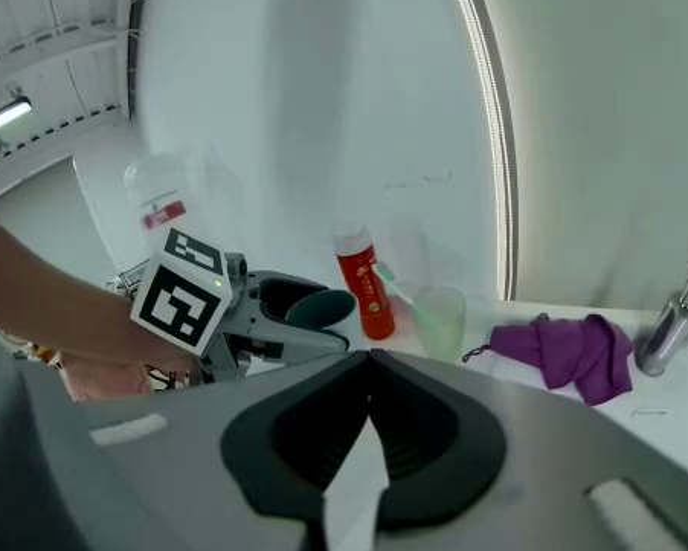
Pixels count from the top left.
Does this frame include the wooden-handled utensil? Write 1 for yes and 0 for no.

0

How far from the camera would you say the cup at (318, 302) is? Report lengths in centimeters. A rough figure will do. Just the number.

29

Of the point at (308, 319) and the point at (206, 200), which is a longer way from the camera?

point at (206, 200)

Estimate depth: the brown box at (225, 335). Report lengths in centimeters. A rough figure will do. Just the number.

Not found.

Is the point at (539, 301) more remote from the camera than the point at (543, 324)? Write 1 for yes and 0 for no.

1

